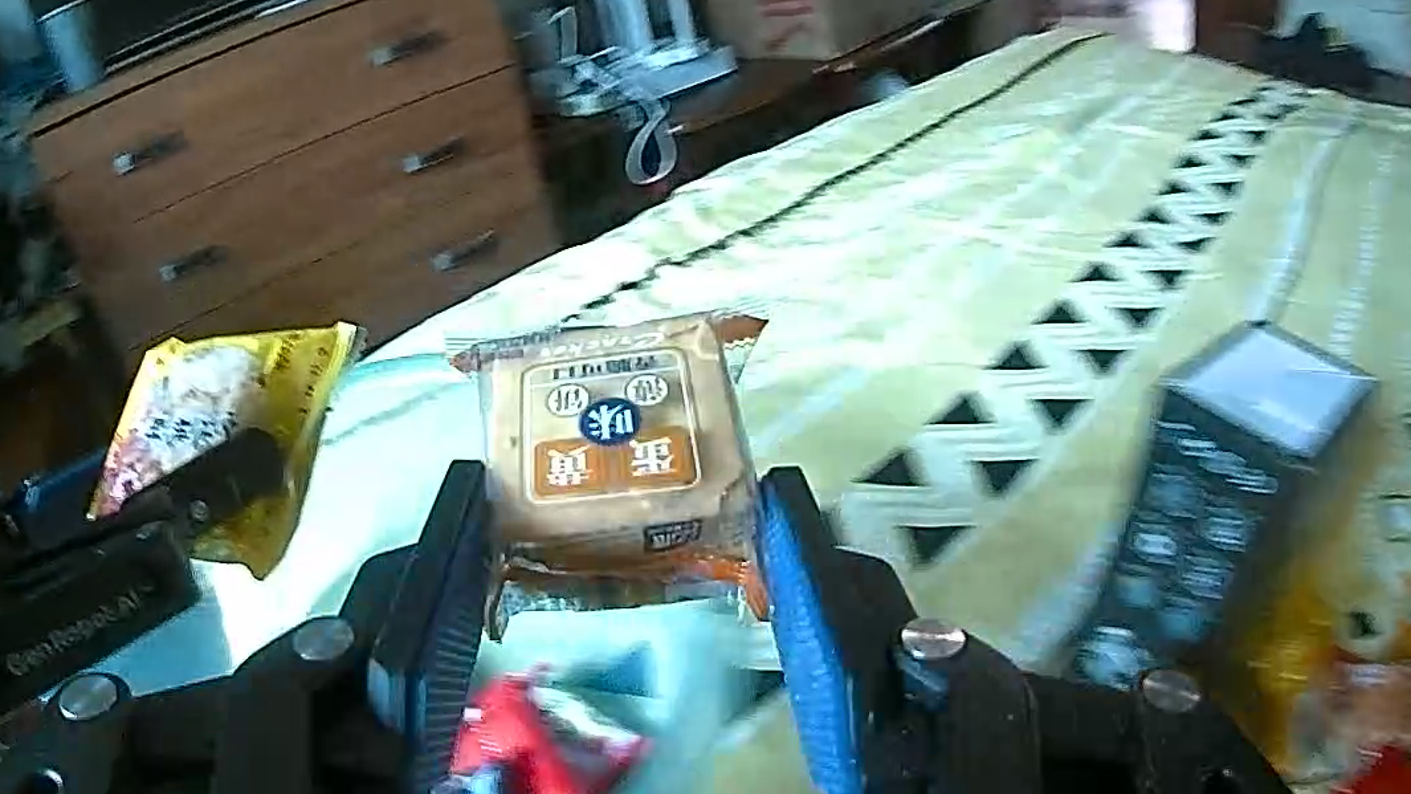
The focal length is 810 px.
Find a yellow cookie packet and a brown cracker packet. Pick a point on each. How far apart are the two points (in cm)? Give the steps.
Yellow cookie packet: at (199, 393), depth ≈ 22.3 cm
Brown cracker packet: at (611, 428), depth ≈ 13.1 cm
Offset across the image ≈ 12.9 cm
Depth offset = 22.3 - 13.1 = 9.2 cm
Straight-line distance = √(offset across the image² + depth offset²) = √(12.9² + 9.2²) = 15.8 cm
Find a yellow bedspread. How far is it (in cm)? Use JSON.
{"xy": [978, 267], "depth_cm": 64.3}
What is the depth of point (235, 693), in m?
0.068
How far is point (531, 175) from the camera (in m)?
1.353
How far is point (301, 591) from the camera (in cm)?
44.2
